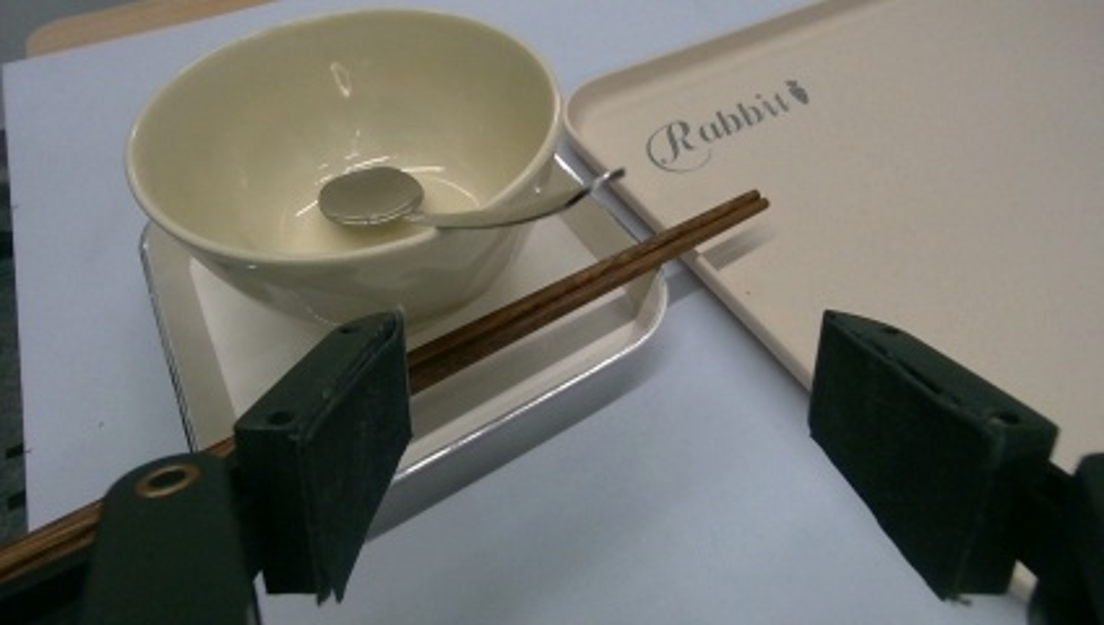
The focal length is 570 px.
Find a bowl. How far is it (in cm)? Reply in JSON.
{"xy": [407, 89], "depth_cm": 21.2}
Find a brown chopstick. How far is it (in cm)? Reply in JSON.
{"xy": [472, 342], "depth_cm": 16.6}
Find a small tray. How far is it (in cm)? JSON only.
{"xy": [235, 342], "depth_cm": 19.2}
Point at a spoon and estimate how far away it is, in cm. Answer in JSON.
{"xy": [373, 196], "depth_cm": 20.4}
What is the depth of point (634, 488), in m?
0.165
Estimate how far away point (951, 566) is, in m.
0.068
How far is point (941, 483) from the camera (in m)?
0.070
